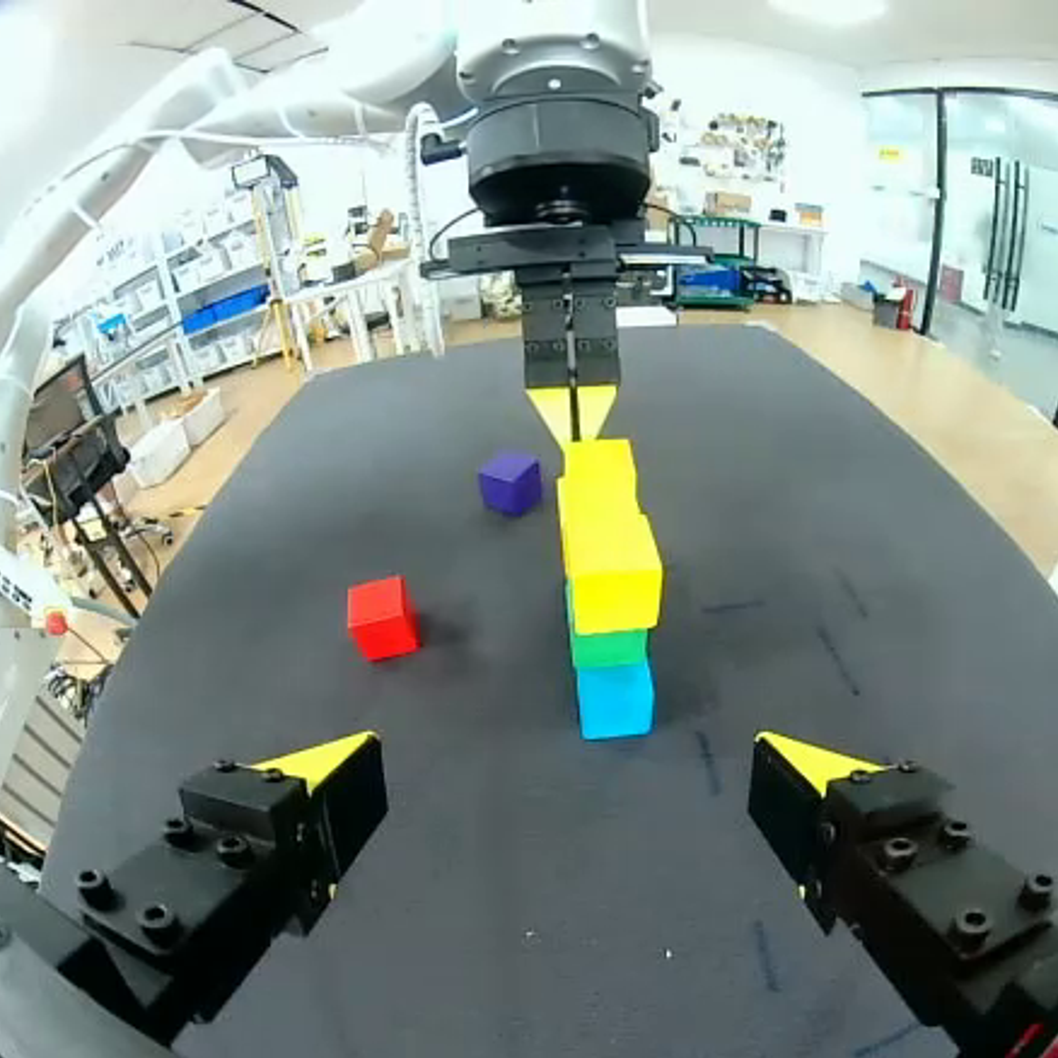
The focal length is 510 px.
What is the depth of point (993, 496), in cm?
161.4
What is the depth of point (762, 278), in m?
3.707
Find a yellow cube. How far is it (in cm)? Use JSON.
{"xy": [609, 554], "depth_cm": 17.2}
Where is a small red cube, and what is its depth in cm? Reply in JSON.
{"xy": [385, 629], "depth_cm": 24.1}
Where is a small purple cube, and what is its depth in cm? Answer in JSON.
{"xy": [508, 481], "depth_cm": 32.4}
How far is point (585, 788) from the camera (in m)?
0.198
